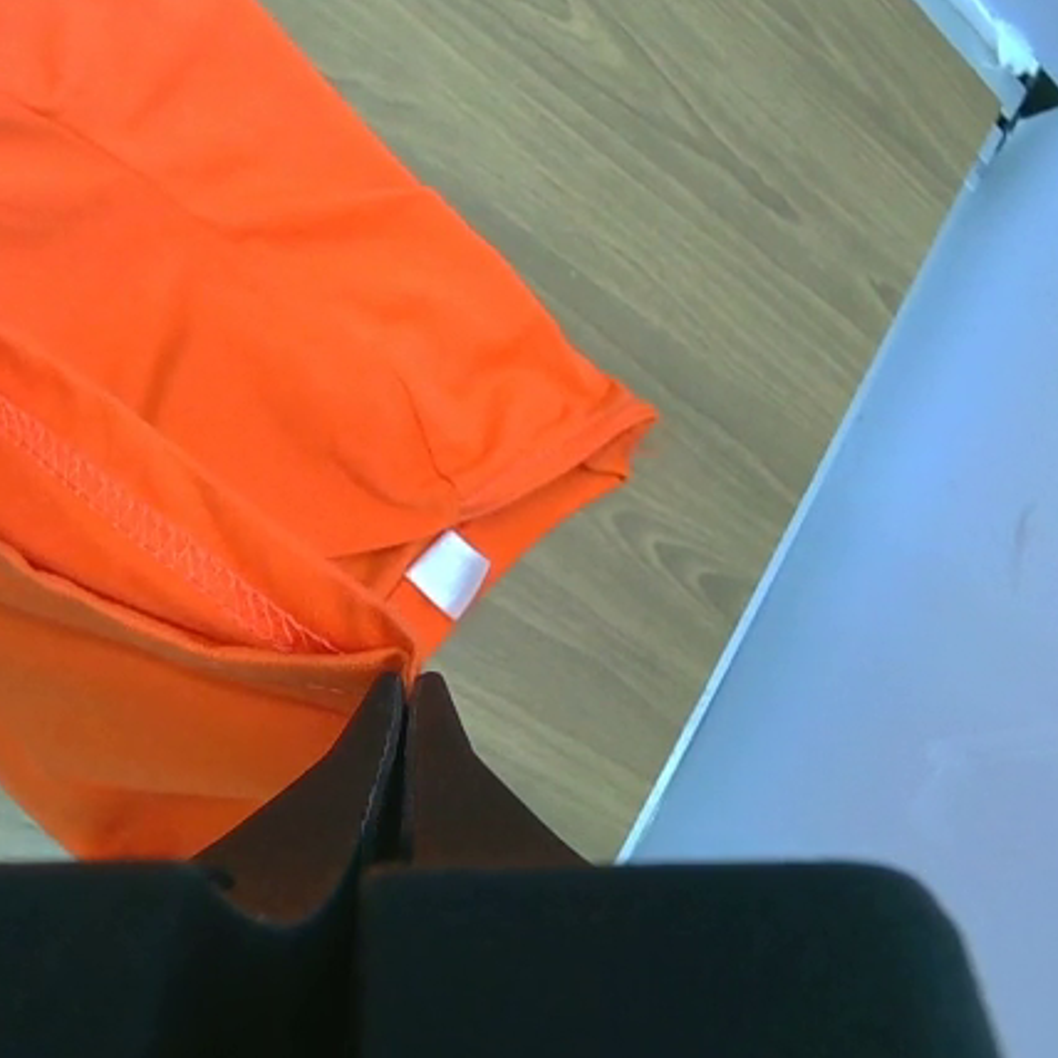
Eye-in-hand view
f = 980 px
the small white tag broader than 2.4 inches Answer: No.
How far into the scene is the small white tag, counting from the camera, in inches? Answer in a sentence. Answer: Measured from the camera, the small white tag is 14.7 inches away.
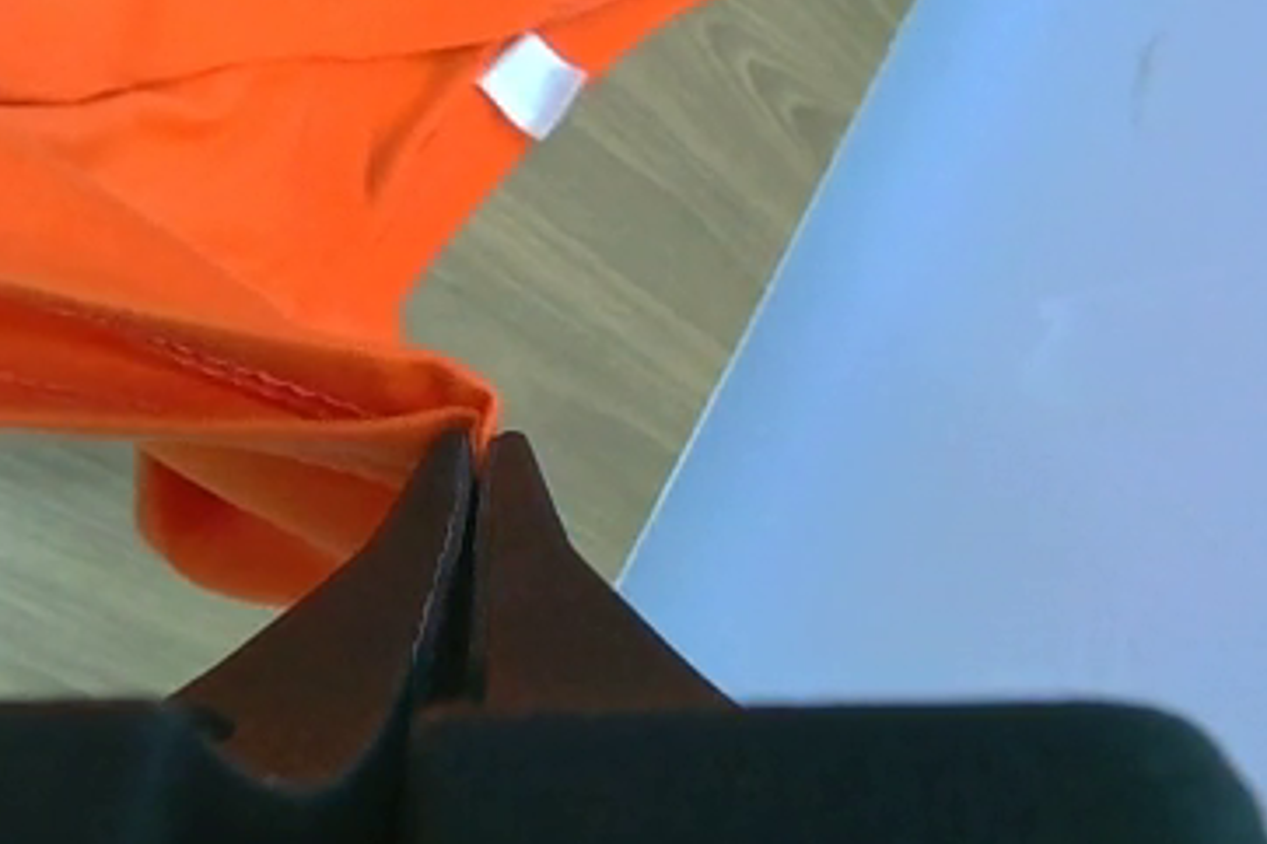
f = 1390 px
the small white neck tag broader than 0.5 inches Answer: Yes.
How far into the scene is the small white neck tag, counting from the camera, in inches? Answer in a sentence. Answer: Measured from the camera, the small white neck tag is 16.8 inches away.
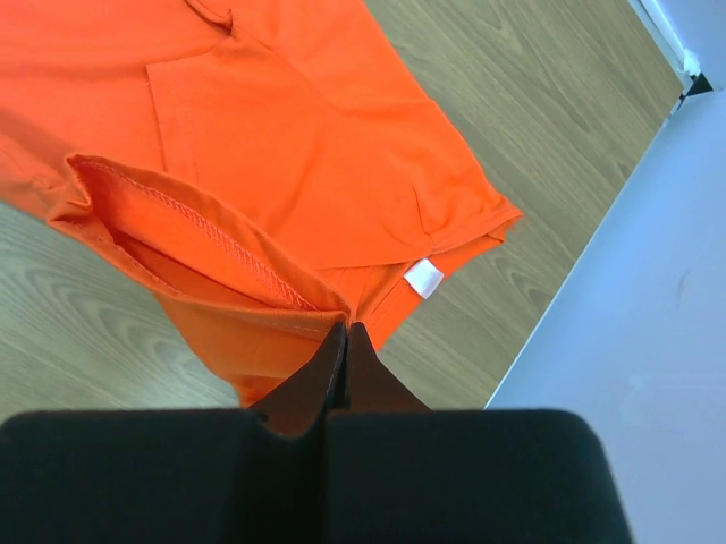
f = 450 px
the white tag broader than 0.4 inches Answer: Yes.
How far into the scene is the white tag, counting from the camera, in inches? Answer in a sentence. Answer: Measured from the camera, the white tag is 14.6 inches away.
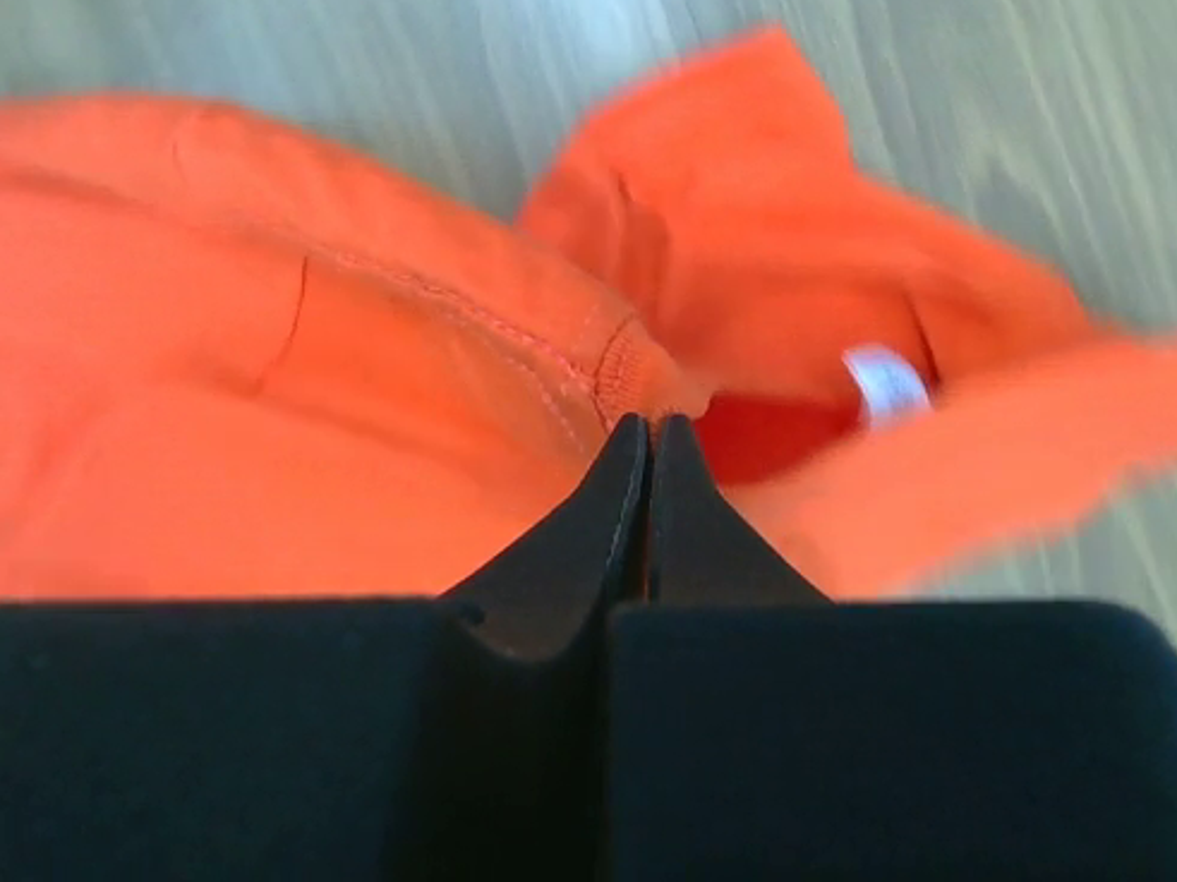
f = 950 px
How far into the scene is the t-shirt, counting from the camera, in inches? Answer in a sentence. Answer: Measured from the camera, the t-shirt is 11.2 inches away.
